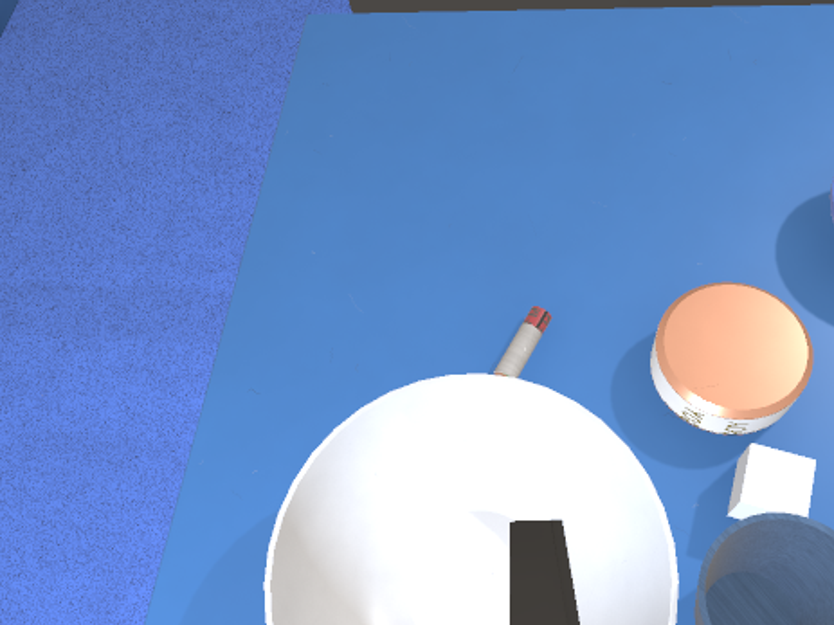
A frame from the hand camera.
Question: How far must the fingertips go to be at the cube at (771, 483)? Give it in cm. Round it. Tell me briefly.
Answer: The cube at (771, 483) lies roughly 29 cm from the fingertips.

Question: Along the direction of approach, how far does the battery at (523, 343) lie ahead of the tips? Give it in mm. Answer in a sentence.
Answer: The axial distance from the jaws to the battery at (523, 343) is 314 mm.

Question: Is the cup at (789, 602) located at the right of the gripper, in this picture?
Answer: yes

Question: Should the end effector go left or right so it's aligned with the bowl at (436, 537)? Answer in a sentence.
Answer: In this image, the bowl at (436, 537) sits on the gripper's left.

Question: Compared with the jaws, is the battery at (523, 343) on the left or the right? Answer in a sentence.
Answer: From the hand's current position, the battery at (523, 343) is to the left.

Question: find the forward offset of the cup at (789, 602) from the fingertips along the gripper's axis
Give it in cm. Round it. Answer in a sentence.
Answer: Along the gripper's pointing direction, the cup at (789, 602) lies ahead of the fingertips by 20 cm.

